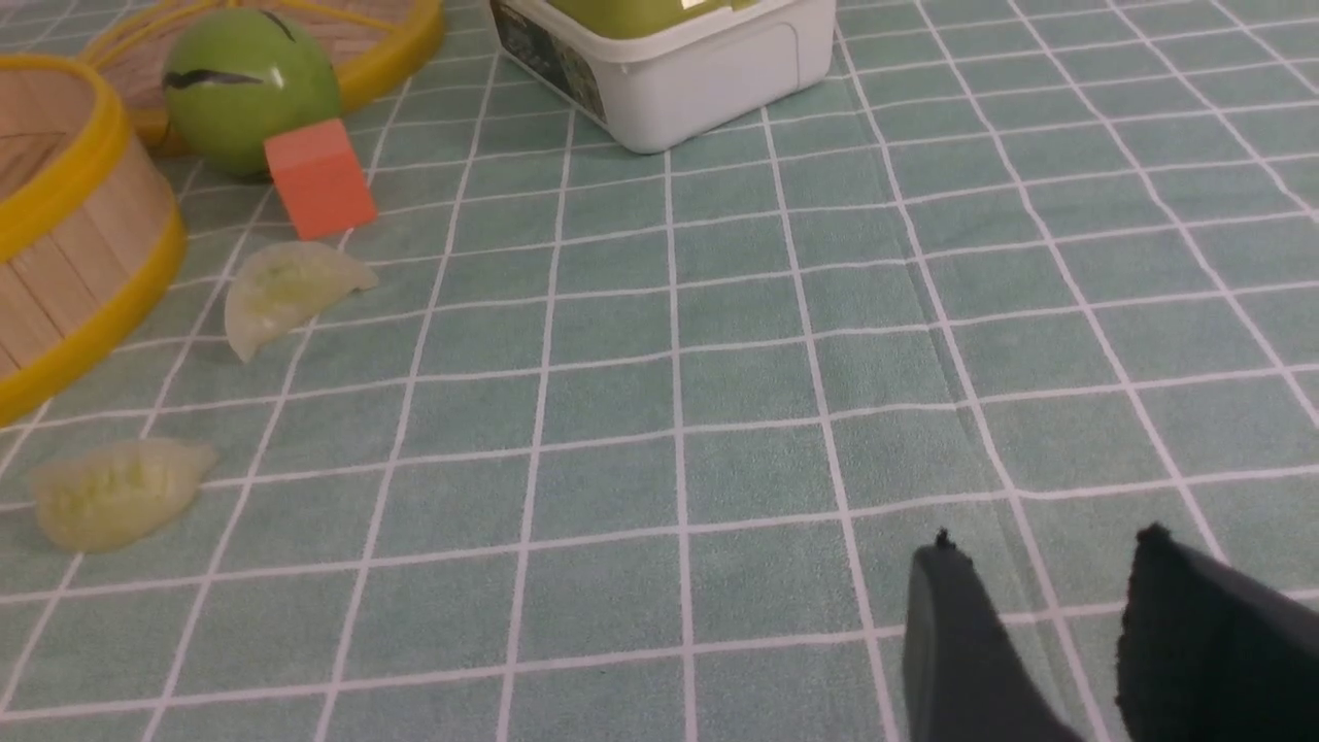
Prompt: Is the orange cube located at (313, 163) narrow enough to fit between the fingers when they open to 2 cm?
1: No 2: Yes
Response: 1

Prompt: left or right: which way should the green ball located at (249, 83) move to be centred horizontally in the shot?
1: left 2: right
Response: 2

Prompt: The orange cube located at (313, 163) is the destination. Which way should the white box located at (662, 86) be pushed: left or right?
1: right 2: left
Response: 2

